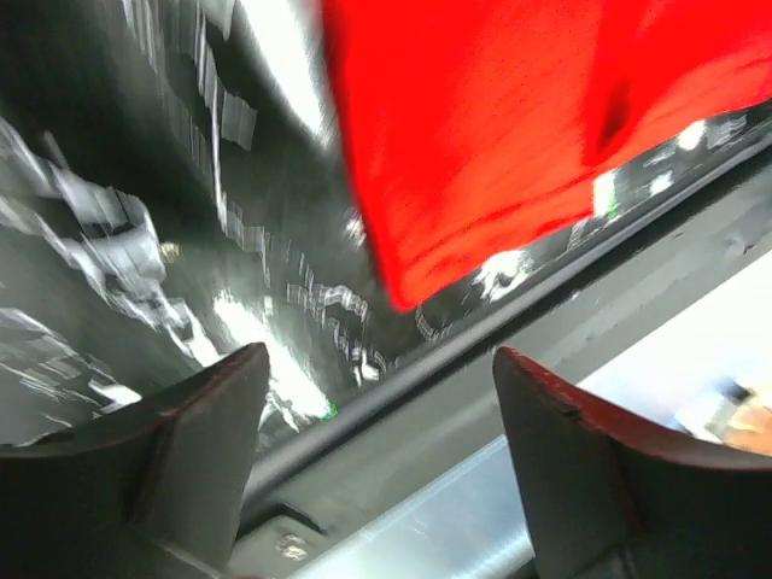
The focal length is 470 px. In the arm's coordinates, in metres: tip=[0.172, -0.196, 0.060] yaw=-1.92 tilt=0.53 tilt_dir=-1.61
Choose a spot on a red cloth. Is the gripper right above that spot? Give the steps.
Red cloth: pixel (486, 109)
Spot straight below the gripper: (319, 267)
Gap right in the image ~ 0.063 m
Gap up in the image ~ 0.055 m
Image right, in the arm's axes = (cos(yaw), sin(yaw)) = (cos(-1.92), sin(-1.92)) = (-0.342, -0.940)
Image up, in the arm's axes = (-sin(yaw), cos(yaw)) = (0.940, -0.342)
Move = gap right * image right + gap up * image up = 0.063 * (-0.342, -0.940) + 0.055 * (0.940, -0.342) = (0.030, -0.078) m
Target = tip + move = (0.172, -0.196) + (0.030, -0.078) = (0.202, -0.274) m
Distance to move = sqrt(0.030**2 + (-0.078)**2) = 0.084 m
Lined up (within 0.02 m)? 0.084 >= 0.02, so no
